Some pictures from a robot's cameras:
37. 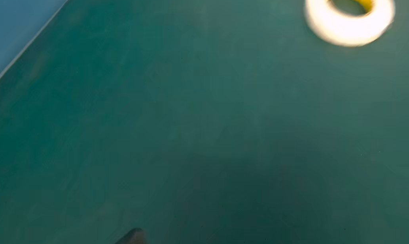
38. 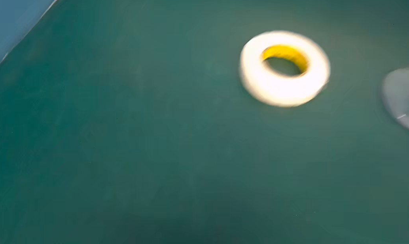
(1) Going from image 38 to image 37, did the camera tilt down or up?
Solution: down
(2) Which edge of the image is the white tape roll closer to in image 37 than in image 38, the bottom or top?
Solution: top
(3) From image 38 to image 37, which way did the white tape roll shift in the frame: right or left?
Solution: right
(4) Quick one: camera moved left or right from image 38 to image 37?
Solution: left
